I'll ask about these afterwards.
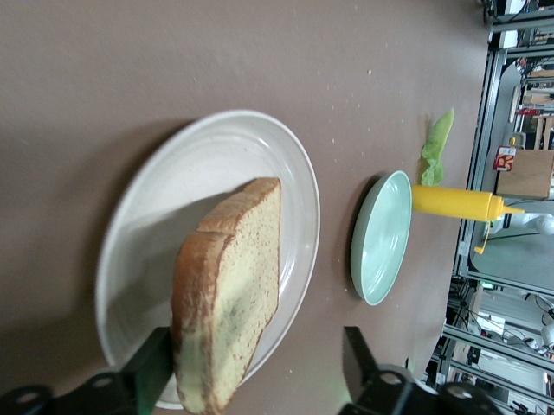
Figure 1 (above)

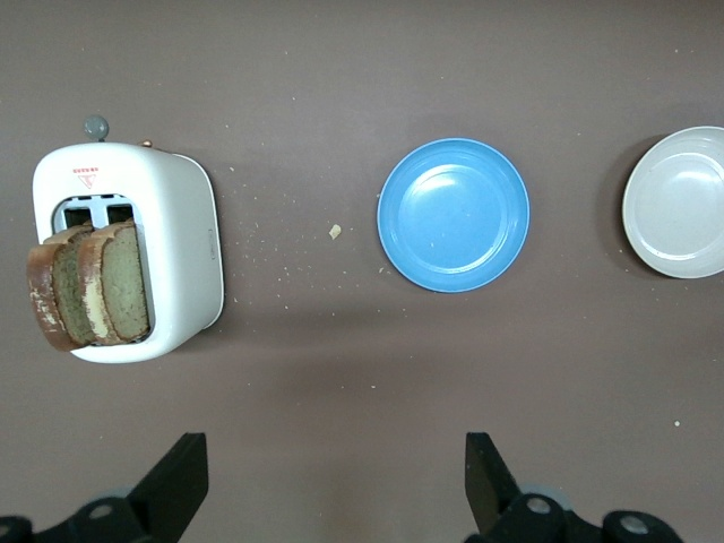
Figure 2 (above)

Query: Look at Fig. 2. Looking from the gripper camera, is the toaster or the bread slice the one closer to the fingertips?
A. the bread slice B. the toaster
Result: A
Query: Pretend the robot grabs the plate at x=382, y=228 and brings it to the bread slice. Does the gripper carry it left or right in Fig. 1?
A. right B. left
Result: B
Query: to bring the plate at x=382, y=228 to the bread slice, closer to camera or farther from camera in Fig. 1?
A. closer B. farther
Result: A
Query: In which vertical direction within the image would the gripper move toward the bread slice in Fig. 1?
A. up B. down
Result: A
